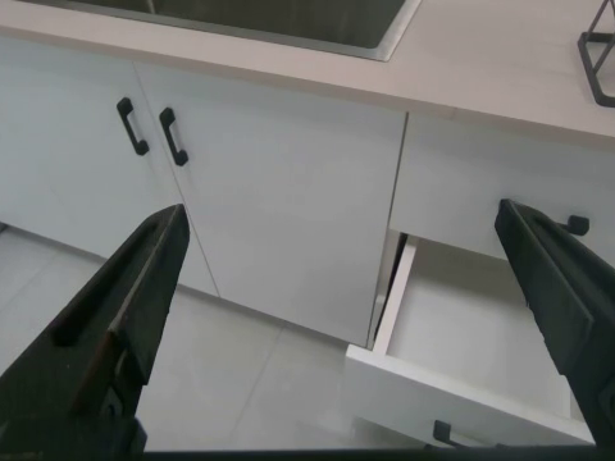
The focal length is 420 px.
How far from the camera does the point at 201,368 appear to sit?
40.20 inches

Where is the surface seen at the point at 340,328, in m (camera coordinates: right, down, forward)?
(0.065, 0.205, 0.897)

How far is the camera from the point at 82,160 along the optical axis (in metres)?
0.79

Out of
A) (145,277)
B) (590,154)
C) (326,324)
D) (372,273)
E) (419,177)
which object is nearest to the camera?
(145,277)

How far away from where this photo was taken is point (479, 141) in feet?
1.53

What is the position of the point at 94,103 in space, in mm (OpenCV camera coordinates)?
(-330, -196, 657)

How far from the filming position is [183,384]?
99.9cm

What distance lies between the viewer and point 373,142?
0.52 m

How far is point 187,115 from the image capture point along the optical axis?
60.1 centimetres

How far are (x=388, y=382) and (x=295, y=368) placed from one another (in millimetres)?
526

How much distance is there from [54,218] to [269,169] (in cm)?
67.6

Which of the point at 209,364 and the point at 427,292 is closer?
the point at 427,292

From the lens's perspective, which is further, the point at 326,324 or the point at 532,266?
the point at 326,324

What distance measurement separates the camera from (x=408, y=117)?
1.573 ft

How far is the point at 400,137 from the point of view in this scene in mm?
500

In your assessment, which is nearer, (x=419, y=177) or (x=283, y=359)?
(x=419, y=177)

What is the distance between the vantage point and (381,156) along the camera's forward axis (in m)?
0.53

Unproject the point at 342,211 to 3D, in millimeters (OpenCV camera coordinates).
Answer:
(49, -28, 633)

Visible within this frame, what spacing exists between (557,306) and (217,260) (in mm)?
815

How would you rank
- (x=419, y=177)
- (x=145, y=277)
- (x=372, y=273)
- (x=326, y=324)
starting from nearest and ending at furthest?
(x=145, y=277) → (x=419, y=177) → (x=372, y=273) → (x=326, y=324)

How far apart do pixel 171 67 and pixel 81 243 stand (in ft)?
2.31

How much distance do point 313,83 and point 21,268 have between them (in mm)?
1116

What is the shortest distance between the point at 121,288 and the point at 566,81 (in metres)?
0.53
